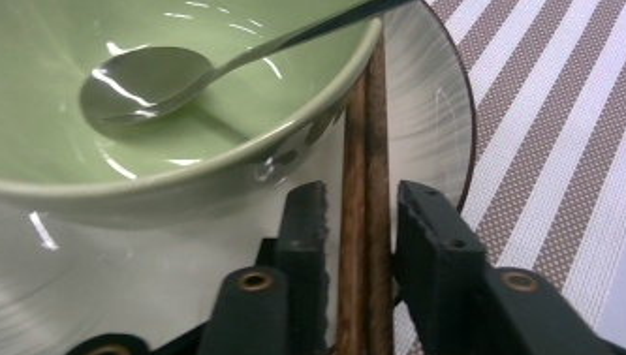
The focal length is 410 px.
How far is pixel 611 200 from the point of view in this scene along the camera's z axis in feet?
0.50

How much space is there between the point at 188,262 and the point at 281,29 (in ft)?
0.28

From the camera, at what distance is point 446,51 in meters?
0.14

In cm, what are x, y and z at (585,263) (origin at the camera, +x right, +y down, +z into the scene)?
(9.7, 3.1, 14.0)

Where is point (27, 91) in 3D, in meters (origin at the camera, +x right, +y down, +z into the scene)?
(-0.090, -0.027, 0.132)

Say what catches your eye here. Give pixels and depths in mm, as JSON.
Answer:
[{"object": "pale green ceramic bowl", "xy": [70, 89], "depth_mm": 144}, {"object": "white black-rimmed saucer", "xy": [437, 109], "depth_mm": 141}]

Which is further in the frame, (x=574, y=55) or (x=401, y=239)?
(x=574, y=55)

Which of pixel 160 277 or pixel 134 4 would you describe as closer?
pixel 160 277

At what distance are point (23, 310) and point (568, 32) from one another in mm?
241

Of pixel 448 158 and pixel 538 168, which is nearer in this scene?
pixel 448 158

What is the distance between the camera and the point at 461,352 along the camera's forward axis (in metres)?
0.07

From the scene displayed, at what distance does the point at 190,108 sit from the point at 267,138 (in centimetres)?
7.9

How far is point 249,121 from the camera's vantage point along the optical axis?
14.3 centimetres

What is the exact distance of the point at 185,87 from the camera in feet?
0.44

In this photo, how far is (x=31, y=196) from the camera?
0.229 feet

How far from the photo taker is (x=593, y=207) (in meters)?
0.15

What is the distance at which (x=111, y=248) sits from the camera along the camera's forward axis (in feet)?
0.42

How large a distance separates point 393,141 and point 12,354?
0.13 meters
